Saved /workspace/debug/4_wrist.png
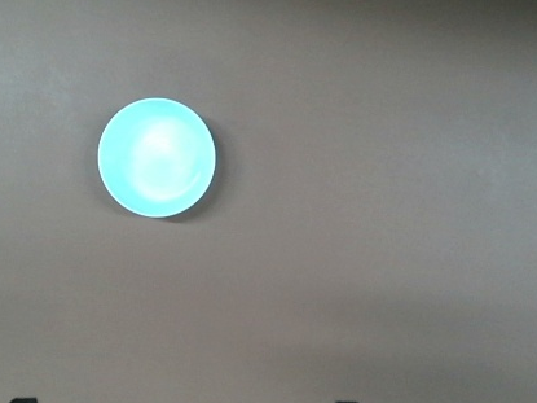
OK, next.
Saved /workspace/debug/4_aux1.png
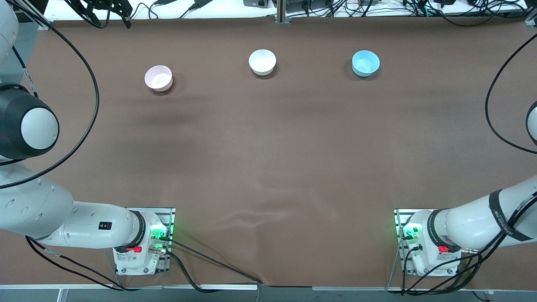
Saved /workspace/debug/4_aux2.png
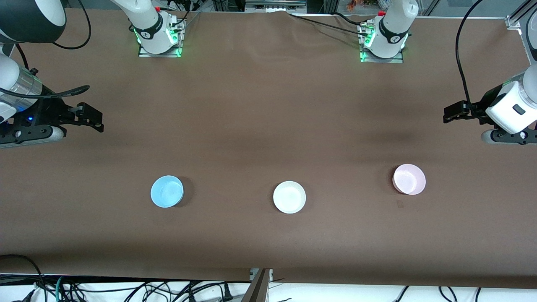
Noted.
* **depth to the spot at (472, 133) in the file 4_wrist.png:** 574mm
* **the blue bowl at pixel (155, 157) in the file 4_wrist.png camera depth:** 538mm
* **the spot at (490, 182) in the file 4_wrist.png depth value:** 577mm
